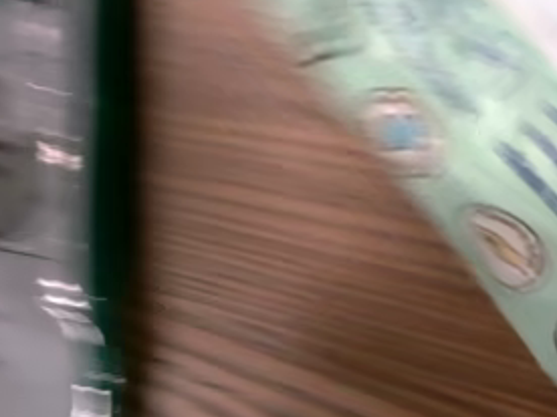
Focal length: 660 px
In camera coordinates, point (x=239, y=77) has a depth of 4.8 inches.
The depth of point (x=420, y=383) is 4.3 inches.
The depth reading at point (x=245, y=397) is 5.0 inches.
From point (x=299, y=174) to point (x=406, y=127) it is 0.8 inches.
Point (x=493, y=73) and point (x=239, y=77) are 1.8 inches apart.
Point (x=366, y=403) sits 4.5 inches from the camera.
